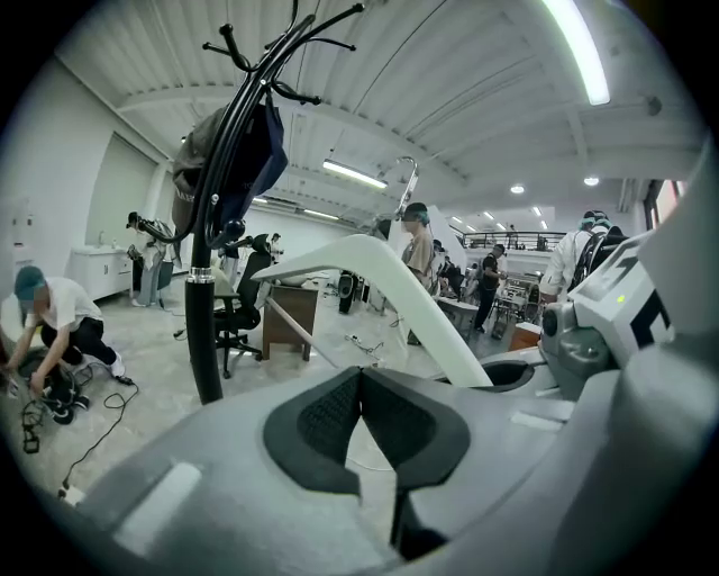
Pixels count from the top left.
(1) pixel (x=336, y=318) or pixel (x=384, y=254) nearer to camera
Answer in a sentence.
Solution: When pixel (x=336, y=318) and pixel (x=384, y=254) are compared by distance to the camera, the closer is pixel (x=384, y=254).
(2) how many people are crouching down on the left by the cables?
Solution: just one
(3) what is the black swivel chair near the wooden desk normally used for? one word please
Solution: sitting
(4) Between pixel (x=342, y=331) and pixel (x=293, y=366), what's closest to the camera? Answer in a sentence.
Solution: Looking at pixel (x=342, y=331) and pixel (x=293, y=366), what sits nearer the lens is pixel (x=293, y=366).
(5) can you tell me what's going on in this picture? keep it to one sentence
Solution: a fisheye view of a bright white workshop-like room, with people standing around, someone crouching over cables on the left, and grey and black gripper parts up close.
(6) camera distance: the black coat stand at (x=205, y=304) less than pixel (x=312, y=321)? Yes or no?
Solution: yes
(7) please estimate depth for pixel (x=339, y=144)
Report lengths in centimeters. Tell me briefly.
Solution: Pixel (x=339, y=144) lies at roughly 231 cm from the camera.
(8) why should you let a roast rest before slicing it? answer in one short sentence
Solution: resting helps the meat hold on to its juices when you cut it.
